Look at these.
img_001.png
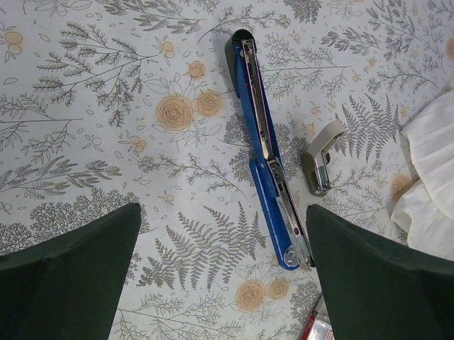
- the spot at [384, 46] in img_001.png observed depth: 40.9 cm
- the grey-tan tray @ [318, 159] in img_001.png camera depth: 34.5 cm
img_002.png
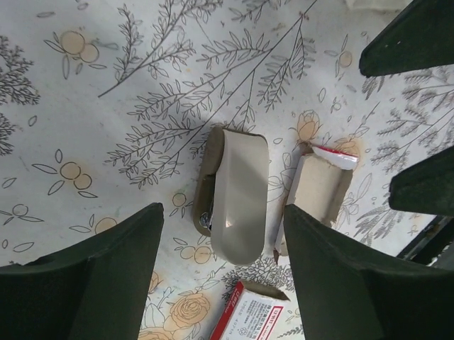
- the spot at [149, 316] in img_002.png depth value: 17.8 cm
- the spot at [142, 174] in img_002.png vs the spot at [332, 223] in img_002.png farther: The spot at [332, 223] in img_002.png
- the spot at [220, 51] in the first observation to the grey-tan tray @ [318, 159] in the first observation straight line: 17.6 cm
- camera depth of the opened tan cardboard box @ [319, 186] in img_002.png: 18.8 cm
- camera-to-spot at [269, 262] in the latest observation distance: 19.5 cm
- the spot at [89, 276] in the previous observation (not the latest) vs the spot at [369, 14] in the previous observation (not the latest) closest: The spot at [89, 276] in the previous observation (not the latest)
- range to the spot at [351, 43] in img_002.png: 16.6 cm
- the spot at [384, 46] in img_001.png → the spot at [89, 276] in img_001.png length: 48.0 cm
